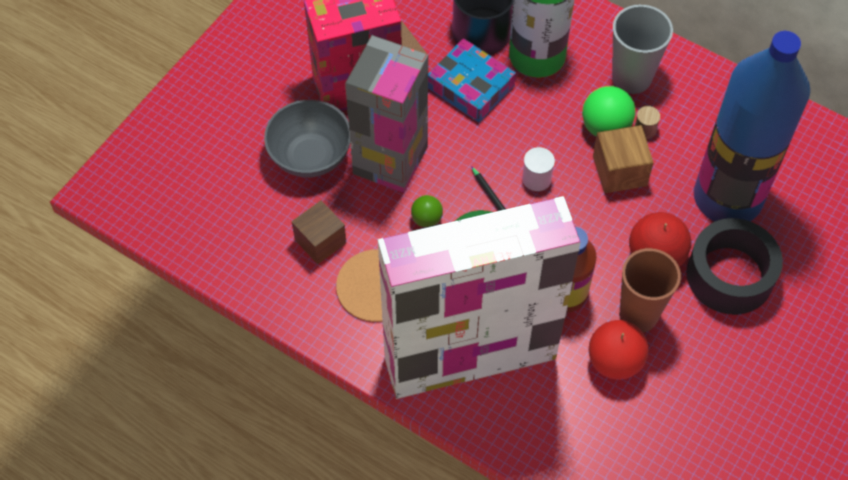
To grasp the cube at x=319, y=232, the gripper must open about 0.05 m.
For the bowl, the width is 0.11 m.
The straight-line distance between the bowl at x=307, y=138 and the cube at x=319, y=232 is 0.17 m.
